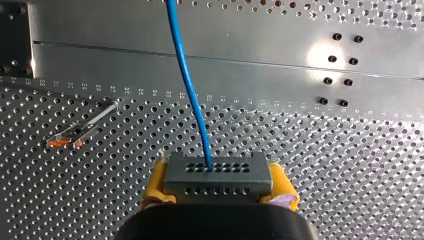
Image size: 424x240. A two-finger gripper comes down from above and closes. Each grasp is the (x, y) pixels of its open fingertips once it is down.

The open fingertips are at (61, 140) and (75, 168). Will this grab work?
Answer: No

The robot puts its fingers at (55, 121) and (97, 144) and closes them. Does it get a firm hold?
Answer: Yes

